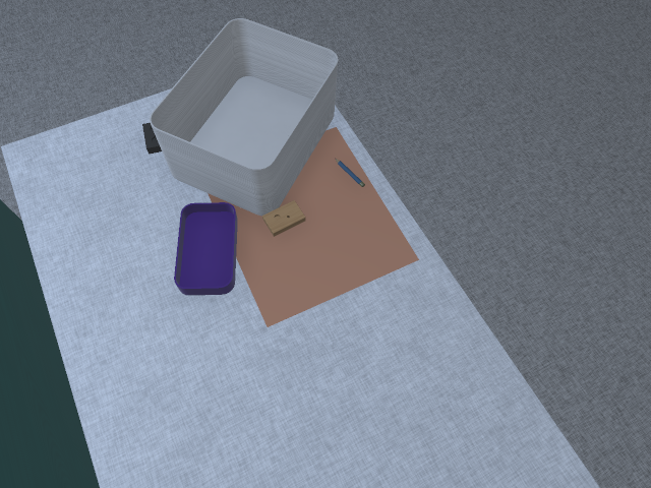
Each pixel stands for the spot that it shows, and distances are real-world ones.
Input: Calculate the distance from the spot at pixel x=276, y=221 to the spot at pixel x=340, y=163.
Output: around 7 inches
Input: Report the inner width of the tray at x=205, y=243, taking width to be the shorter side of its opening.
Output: around 4 inches
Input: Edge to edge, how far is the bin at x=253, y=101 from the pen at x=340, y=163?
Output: around 2 inches
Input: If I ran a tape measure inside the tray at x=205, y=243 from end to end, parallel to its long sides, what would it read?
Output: around 6 inches
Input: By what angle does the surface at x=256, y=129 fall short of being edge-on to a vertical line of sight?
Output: around 90°
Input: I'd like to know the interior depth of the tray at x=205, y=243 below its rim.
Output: around 1 inch
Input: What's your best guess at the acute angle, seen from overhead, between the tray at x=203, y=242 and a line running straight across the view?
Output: around 87°
